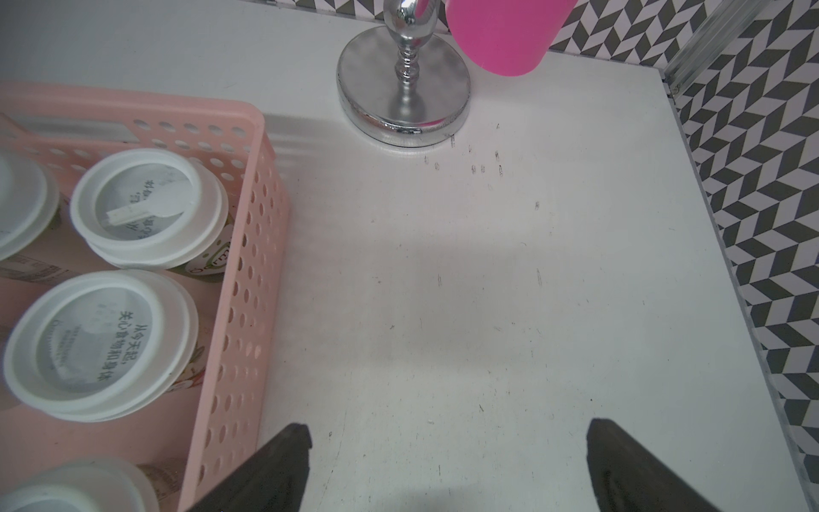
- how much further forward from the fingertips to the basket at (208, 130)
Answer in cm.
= 15.0
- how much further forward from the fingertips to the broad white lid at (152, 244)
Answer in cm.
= 8.5
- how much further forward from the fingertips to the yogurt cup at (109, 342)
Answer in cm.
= 5.6
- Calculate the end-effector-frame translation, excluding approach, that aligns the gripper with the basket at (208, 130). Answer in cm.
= left: 15.6, up: 7.8
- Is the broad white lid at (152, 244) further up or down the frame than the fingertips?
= up
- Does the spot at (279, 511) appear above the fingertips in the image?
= no
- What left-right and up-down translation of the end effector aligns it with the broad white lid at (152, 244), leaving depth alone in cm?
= left: 16.0, up: 2.7
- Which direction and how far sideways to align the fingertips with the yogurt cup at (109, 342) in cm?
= left: 17.5
